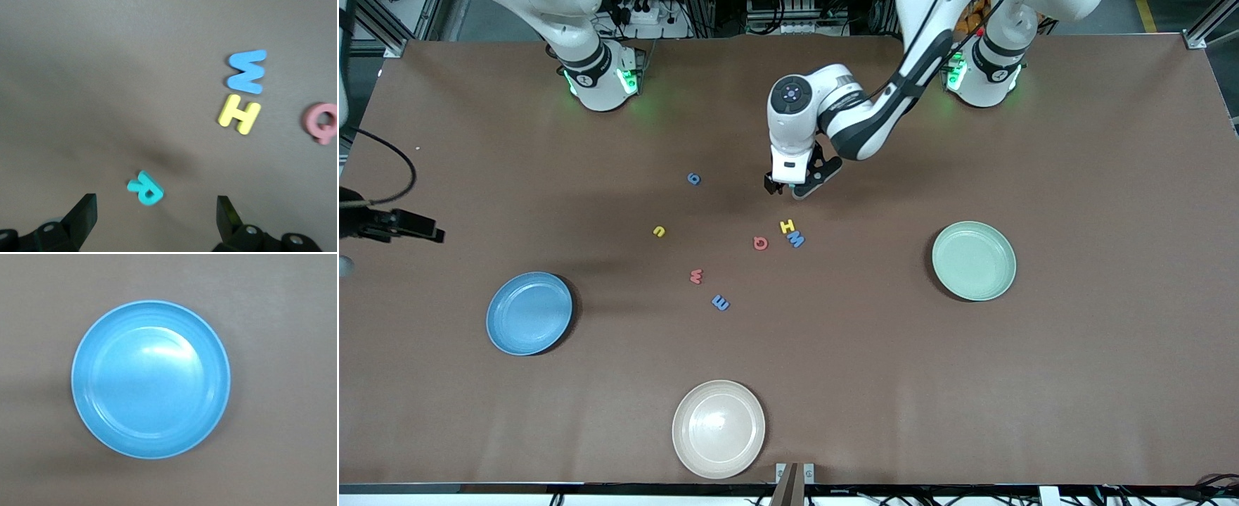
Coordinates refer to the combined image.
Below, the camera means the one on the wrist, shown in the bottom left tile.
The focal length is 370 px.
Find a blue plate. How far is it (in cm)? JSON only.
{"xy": [150, 380], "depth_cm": 47.4}
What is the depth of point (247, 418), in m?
0.482
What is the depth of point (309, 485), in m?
0.498
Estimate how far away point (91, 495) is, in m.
0.521
